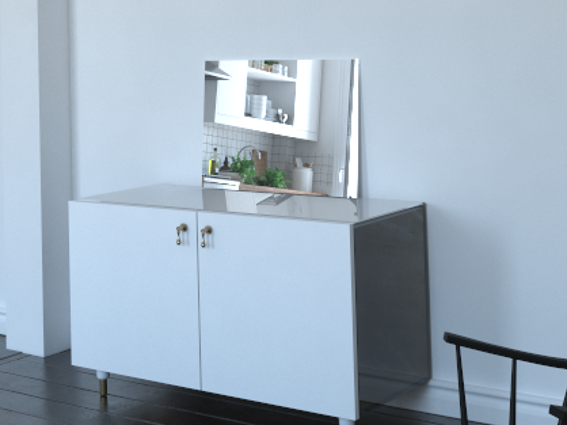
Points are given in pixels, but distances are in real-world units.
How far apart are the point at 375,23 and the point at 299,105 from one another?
0.44 meters

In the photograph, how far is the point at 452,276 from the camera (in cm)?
434

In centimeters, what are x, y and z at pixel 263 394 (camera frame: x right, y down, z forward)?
(-7, 59, 415)

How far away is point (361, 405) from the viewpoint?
9.77 metres

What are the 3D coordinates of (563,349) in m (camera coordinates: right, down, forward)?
(0.91, 0.43, 4.17)

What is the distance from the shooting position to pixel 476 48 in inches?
164

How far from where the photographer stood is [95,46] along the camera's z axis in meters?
5.08

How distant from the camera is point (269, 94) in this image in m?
4.62

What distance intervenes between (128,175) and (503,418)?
179cm

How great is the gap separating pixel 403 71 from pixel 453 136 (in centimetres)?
29

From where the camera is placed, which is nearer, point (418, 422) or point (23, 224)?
point (418, 422)

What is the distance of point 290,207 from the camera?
639cm

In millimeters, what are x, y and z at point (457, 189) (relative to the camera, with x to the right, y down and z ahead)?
(603, -87, 4281)

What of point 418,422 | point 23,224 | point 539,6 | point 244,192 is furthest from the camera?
point 244,192

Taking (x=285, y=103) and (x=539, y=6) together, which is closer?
(x=539, y=6)

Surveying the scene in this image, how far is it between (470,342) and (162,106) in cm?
237

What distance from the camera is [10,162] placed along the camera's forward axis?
16.9ft

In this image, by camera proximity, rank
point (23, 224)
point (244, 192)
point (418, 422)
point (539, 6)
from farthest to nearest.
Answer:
point (244, 192) → point (23, 224) → point (418, 422) → point (539, 6)

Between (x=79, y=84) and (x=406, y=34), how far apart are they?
5.21ft

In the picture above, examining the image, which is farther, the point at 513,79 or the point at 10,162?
the point at 10,162

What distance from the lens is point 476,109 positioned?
13.8 ft

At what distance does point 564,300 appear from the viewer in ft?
13.6

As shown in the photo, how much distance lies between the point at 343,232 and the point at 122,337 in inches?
40.5
